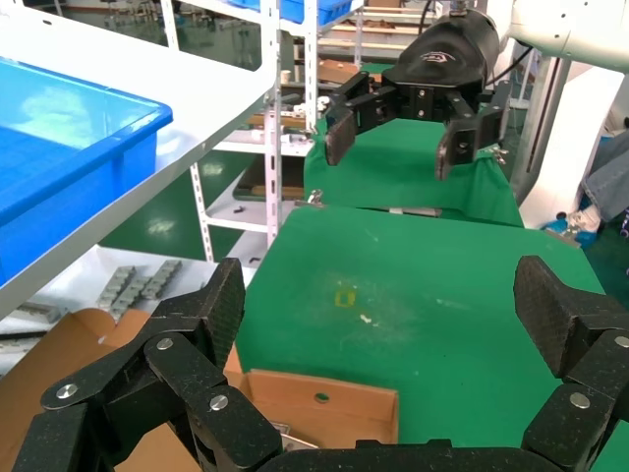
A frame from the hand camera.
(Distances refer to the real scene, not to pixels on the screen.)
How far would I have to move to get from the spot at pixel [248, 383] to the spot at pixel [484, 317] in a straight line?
0.369 m.
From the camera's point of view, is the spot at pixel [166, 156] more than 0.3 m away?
Yes.
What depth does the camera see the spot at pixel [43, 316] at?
0.753 m.
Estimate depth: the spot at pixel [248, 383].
0.504 m.
